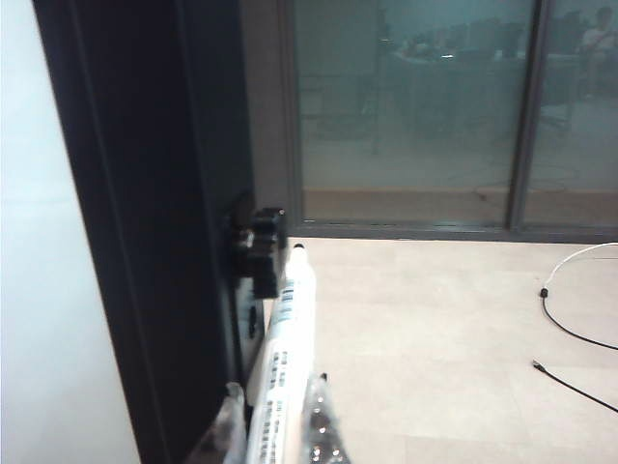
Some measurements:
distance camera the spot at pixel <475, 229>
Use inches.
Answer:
Approx. 86.7 inches.
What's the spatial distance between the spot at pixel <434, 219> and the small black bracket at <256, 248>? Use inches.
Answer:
Approx. 87.3 inches.
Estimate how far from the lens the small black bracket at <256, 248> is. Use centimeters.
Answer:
Approx. 10.0 centimeters.
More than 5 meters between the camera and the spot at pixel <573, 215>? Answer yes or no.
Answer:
No.
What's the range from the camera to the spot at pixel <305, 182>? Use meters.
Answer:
Approx. 2.191 meters.
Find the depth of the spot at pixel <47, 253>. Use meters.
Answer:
Approx. 0.112 meters.
